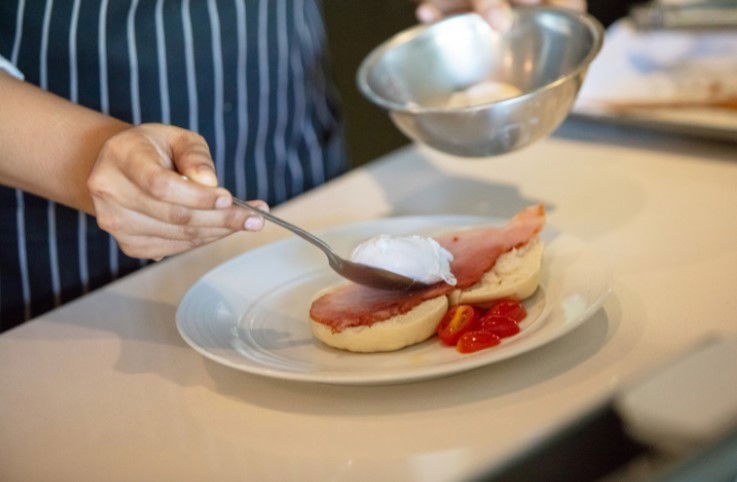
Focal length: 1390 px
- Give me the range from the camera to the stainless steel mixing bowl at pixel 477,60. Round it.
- It's roughly 121 cm from the lens.
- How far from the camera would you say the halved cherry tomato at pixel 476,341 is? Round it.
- Roughly 90 cm.
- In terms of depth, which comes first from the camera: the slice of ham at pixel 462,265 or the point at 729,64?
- the slice of ham at pixel 462,265
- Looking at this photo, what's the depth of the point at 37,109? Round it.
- 99 cm, roughly.
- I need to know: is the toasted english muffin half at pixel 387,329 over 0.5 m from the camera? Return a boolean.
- True
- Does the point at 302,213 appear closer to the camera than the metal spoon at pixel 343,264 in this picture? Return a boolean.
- False
